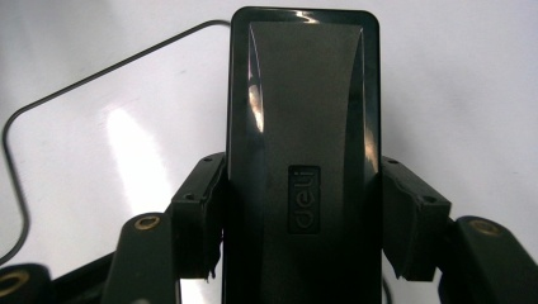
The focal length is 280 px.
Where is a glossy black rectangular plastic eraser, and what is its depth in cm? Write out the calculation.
Location: (303, 224)
Opposite edges: (227, 155), (380, 155)
Apparent size = 380 - 227 = 153 px
True size: about 4.4 cm
Depth = focal length * true size / apparent size = 280 * 4.4 / 153 = 8.1 cm
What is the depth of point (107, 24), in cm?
19.0
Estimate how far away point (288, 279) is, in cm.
7.5
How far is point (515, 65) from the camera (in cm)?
17.1
